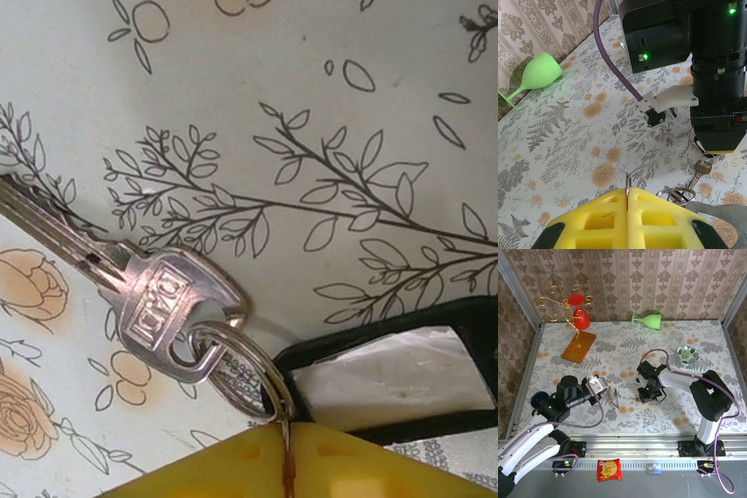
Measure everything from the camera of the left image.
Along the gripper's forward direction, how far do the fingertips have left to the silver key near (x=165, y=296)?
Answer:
1.2 centimeters more.
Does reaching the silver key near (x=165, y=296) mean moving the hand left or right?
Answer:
It's left for the silver key near (x=165, y=296).
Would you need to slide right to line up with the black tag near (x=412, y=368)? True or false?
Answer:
true
